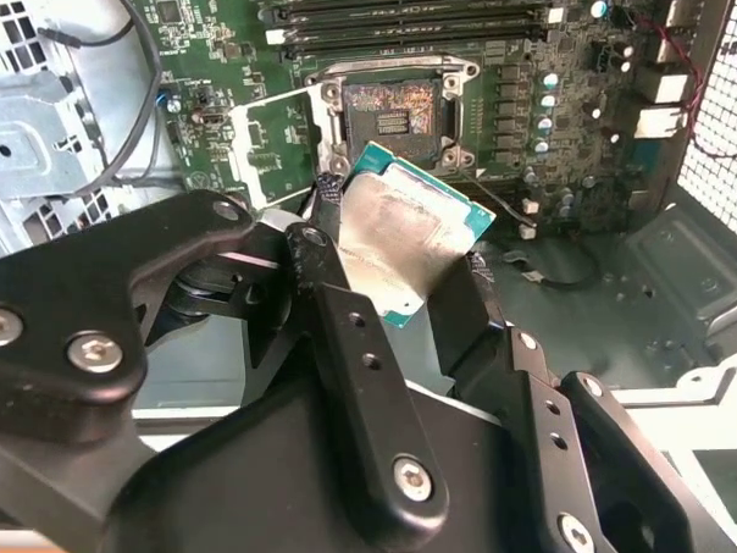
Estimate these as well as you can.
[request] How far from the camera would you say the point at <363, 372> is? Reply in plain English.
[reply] The point at <363, 372> is at a depth of 75 millimetres.
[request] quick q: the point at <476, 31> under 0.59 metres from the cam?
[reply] Yep.
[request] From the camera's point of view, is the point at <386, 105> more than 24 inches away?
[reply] Nope.
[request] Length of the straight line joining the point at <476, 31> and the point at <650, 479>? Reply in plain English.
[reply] The vector from the point at <476, 31> to the point at <650, 479> has a length of 249 millimetres.
